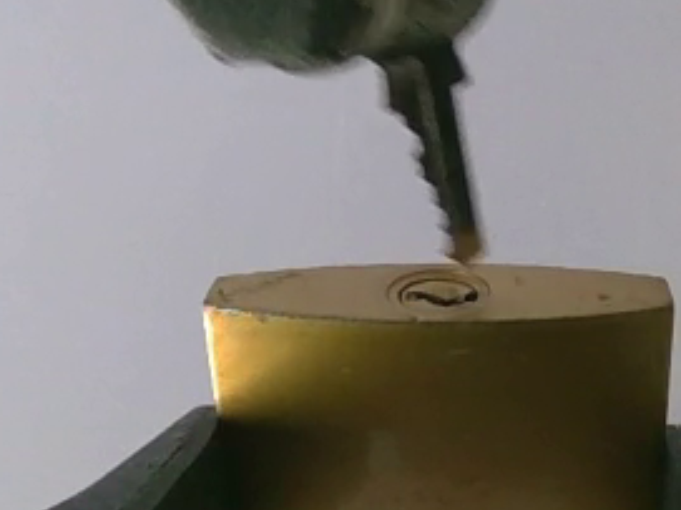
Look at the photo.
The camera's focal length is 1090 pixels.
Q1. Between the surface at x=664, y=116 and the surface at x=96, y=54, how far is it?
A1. 0.371 m.

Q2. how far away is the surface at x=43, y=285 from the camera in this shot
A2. 0.679 m.

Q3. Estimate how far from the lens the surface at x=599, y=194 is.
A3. 0.724 m.

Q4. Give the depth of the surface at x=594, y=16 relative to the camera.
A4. 0.733 m.

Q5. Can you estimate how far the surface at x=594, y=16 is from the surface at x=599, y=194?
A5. 0.122 m.

